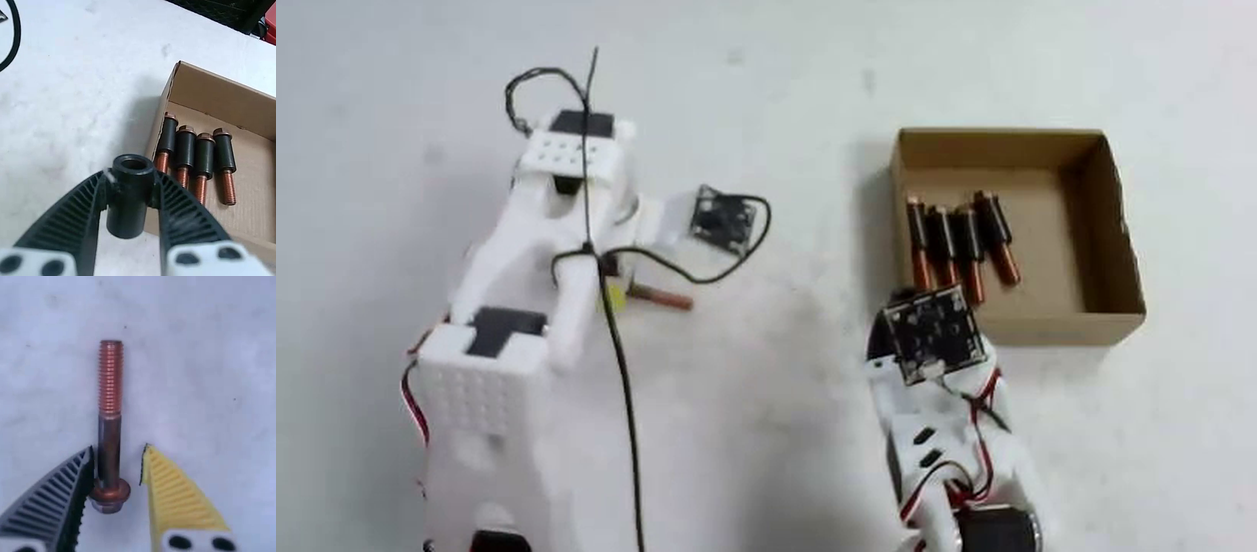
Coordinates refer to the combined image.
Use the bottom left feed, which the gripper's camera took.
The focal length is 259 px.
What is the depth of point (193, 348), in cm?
11.2
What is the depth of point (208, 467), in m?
0.137
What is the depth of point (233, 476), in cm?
14.2
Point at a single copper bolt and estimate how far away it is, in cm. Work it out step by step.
Location: (110, 408)
Edge pixels: (108, 513), (120, 341)
Apparent size = sqrt((120 - 108)^2 + (513 - 341)^2) = 172 px
Real size ≈ 7.8 cm
Distance = focal length * real size / apparent size = 259 * 7.8 / 172 = 11.7 cm
